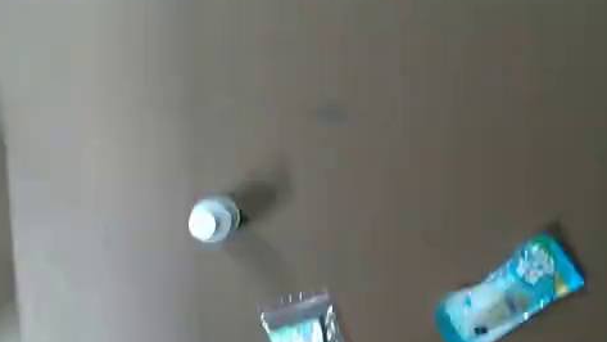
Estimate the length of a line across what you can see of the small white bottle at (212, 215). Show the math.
Actual size ≈ 4.9 cm
Edge pixels: (202, 199), (227, 238)
Size in pixels = √((227 - 202)² + (238 - 199)²) = 46 px
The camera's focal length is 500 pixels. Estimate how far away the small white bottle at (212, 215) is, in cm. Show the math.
Depth = focal length · actual size / size in pixels = 500 · 4.9 / 46 = 53.3 cm
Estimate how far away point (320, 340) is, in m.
0.607
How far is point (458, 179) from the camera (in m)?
0.581
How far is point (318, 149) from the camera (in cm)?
58.6
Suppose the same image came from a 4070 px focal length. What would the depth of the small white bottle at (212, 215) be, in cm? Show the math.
Depth = focal length · actual size / size in pixels = 4070 · 4.9 / 46 = 433.5 cm
